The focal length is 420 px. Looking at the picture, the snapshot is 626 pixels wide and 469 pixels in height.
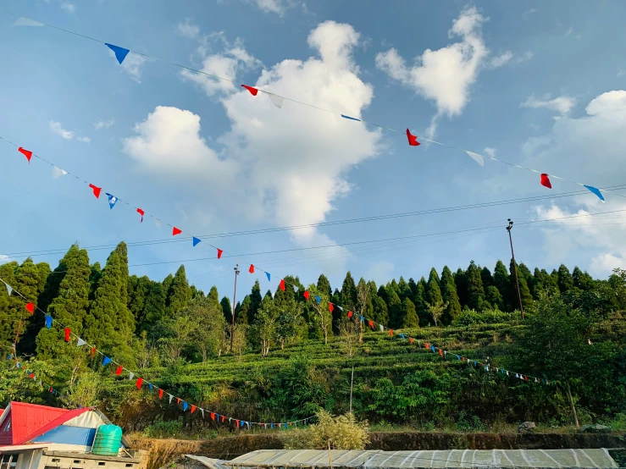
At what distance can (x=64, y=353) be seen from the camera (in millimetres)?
25844

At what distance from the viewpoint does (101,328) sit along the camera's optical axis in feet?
115

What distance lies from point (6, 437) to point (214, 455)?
7383 mm

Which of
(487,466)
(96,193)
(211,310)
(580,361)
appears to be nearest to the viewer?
(487,466)

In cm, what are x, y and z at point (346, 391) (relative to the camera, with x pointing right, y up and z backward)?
(152, -722, -1908)

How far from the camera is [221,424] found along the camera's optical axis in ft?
63.9

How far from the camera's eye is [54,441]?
14.4m

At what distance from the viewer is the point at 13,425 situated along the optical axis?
14617mm

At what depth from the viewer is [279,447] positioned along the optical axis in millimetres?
15812

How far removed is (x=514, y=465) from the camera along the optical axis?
8.24 metres

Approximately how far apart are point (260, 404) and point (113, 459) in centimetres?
701

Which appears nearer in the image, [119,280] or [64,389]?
[64,389]

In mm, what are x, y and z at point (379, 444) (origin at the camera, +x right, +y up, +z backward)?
(2353, -7467, -14797)

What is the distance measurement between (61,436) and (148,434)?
547 cm

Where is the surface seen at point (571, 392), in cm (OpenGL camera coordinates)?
(956, -584, -1537)

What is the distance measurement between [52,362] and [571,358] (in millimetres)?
25799

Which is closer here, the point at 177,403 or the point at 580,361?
the point at 580,361

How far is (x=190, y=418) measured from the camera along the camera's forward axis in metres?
20.5

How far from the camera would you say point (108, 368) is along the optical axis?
28.0 metres

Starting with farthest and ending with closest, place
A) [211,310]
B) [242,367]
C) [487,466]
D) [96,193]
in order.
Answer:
[211,310] → [242,367] → [96,193] → [487,466]

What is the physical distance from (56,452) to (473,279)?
36816 mm

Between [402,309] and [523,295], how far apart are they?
1102 centimetres

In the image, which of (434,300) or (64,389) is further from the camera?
(434,300)
